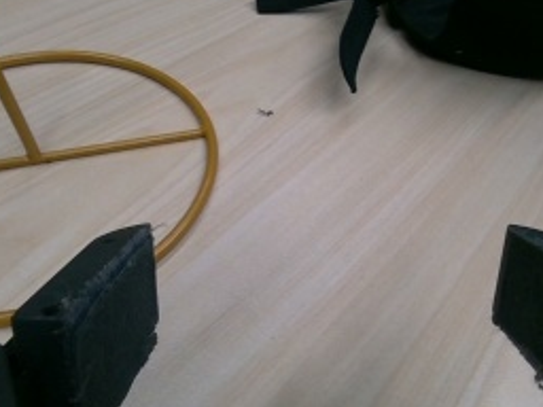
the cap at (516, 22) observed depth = 25 cm
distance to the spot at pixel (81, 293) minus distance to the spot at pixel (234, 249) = -11 cm
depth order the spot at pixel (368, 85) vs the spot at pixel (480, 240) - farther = the spot at pixel (368, 85)
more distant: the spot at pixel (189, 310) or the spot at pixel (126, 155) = the spot at pixel (126, 155)
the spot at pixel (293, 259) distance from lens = 18 cm
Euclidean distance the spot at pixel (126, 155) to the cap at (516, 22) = 22 cm
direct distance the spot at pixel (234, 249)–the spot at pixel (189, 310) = 3 cm
